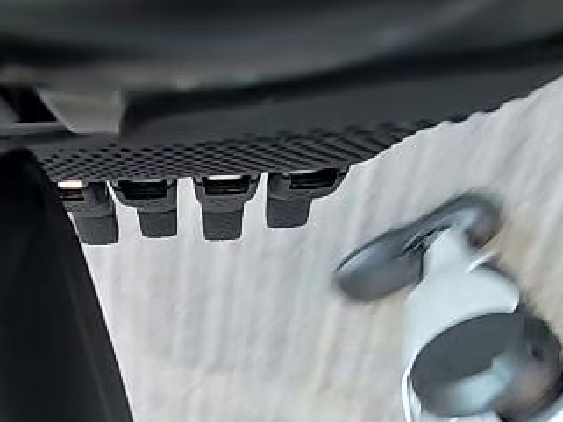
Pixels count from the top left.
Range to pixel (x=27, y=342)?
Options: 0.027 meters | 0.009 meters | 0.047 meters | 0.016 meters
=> 0.047 meters
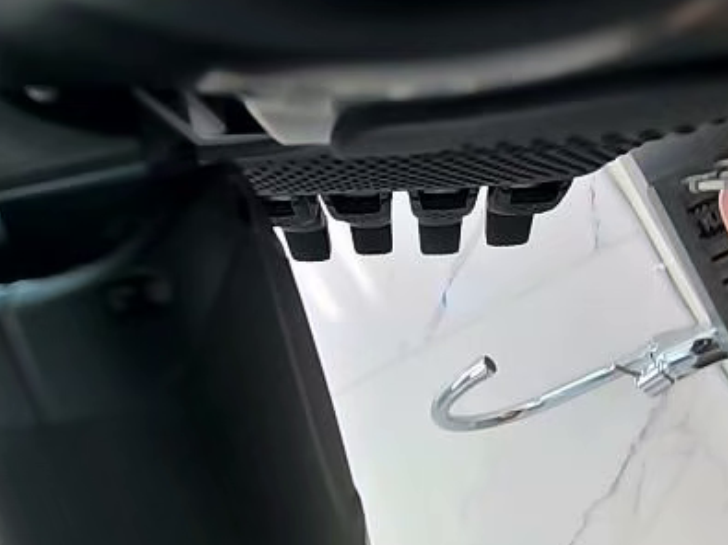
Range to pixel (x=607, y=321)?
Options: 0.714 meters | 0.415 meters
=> 0.714 meters
